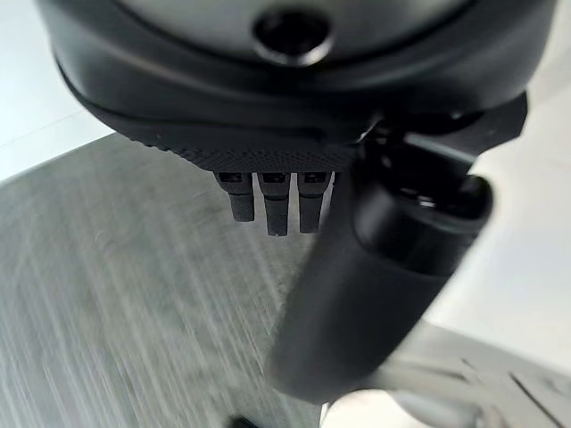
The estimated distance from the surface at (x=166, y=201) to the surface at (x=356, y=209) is 0.58 meters.
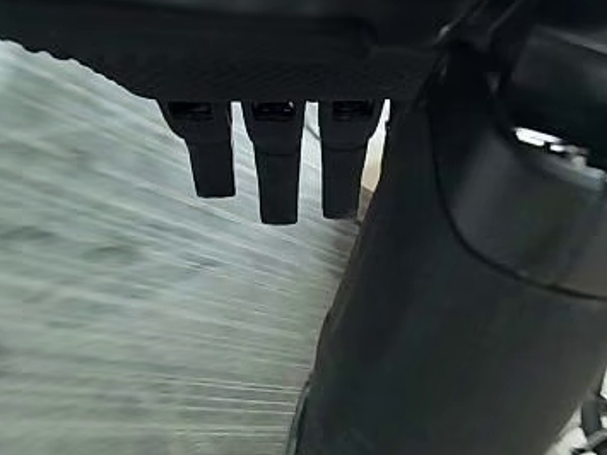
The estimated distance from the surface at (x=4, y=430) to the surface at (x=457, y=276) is 0.68 meters.
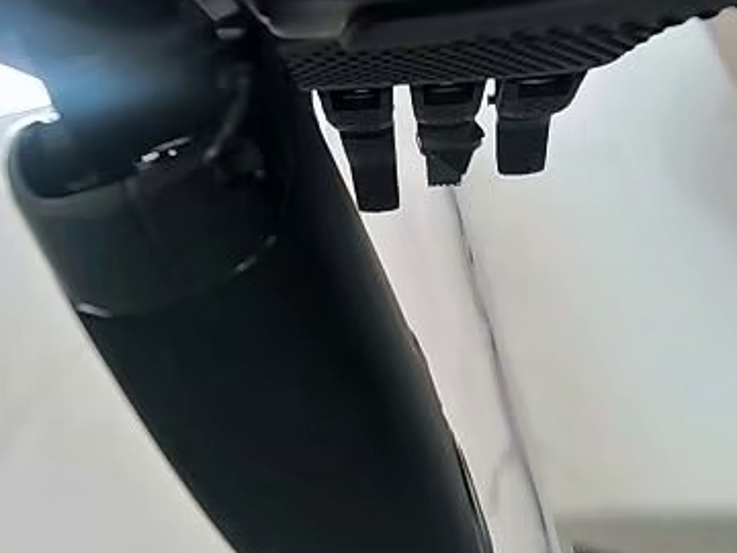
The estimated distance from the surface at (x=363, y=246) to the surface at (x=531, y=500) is 0.60 meters.
